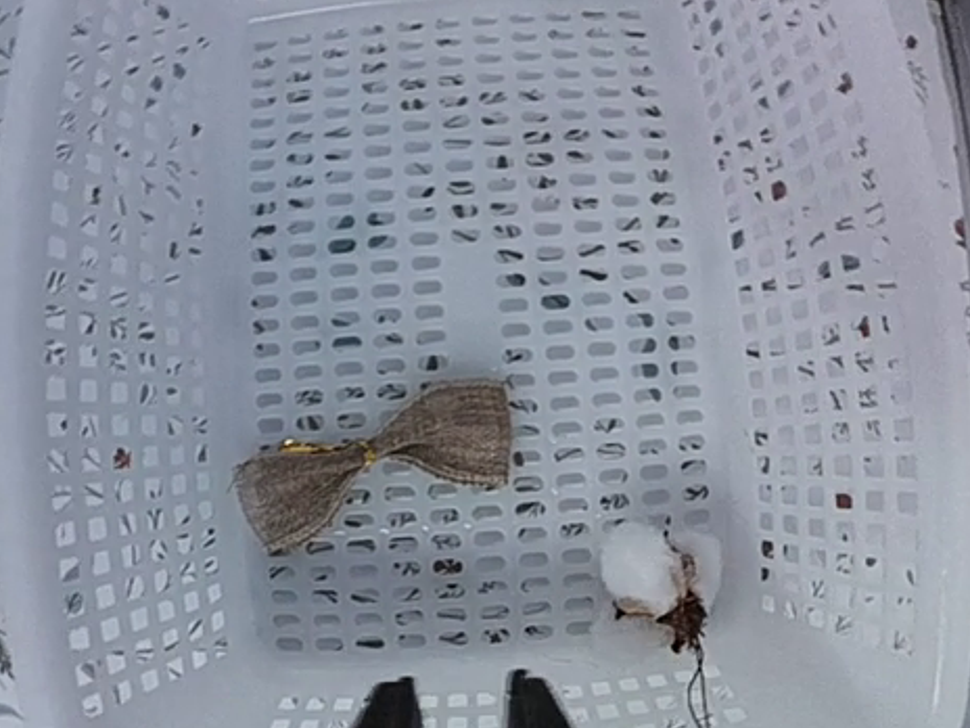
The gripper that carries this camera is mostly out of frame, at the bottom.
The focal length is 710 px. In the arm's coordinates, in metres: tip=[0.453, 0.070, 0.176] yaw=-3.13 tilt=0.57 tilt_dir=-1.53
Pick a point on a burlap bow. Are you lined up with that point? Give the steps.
Burlap bow: pixel (454, 431)
Where the gripper would land: (465, 544)
Error right in the image ≈ -0.003 m
Error up in the image ≈ 0.042 m
Image right, in the arm's axes = (cos(yaw), sin(yaw)) = (cos(-3.13), sin(-3.13)) = (-1.000, -0.012)
Image up, in the arm's axes = (-sin(yaw), cos(yaw)) = (0.012, -1.000)
Move = error right × image right + error up × image up = -0.003 × (-1.000, -0.012) + 0.042 × (0.012, -1.000) = (0.004, -0.042) m
New position = tip + move = (0.453, 0.070) + (0.004, -0.042) = (0.457, 0.028) m
Length of the move = √(0.004² + (-0.042)²) = 0.042 m
Lined up (within 0.02 m)? 0.042 ≥ 0.02, so no
